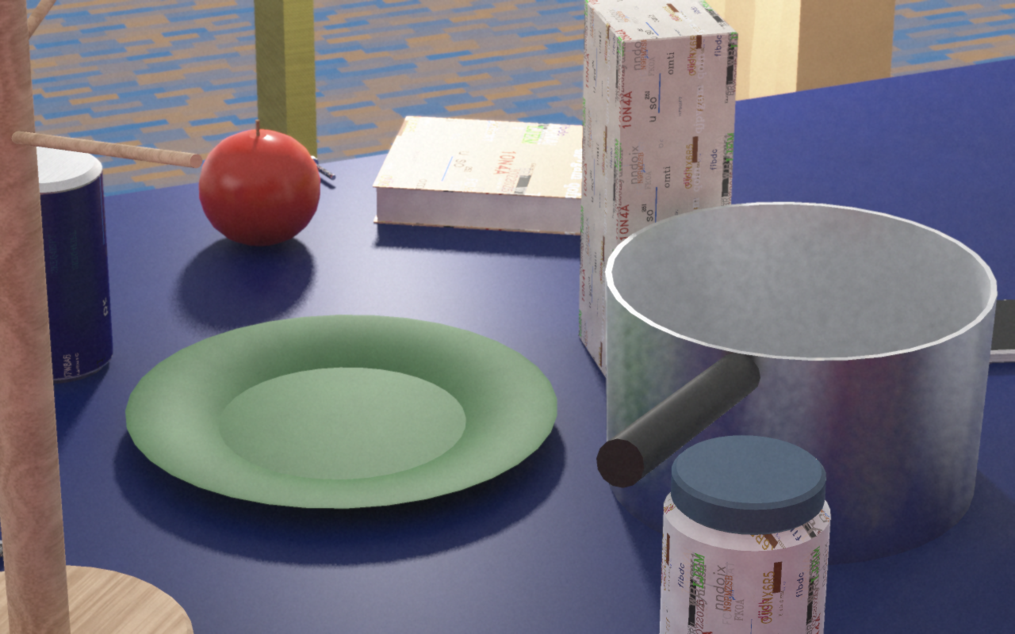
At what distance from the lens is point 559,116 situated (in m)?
4.63

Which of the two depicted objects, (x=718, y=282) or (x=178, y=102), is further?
(x=178, y=102)

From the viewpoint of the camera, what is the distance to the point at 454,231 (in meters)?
1.77

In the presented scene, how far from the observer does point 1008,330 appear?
1.62 metres

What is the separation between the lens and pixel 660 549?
139.6 cm

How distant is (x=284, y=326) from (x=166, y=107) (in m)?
3.11

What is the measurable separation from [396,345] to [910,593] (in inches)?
14.49

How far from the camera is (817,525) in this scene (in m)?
1.17

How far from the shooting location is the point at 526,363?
5.114 feet

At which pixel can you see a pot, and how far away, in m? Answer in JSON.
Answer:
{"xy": [811, 307], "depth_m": 1.532}

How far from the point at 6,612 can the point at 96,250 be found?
0.968ft

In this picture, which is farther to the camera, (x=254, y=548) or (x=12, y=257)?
(x=254, y=548)

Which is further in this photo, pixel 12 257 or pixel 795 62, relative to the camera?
pixel 795 62

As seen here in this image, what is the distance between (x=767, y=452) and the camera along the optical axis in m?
1.19

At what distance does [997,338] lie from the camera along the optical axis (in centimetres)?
160.6

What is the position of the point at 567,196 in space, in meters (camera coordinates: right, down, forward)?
(0.038, -0.077, 1.754)

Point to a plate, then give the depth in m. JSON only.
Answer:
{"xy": [341, 411], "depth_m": 1.525}

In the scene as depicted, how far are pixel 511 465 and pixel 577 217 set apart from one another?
0.34m

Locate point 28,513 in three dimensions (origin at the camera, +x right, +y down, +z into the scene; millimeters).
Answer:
(-215, 89, 1245)
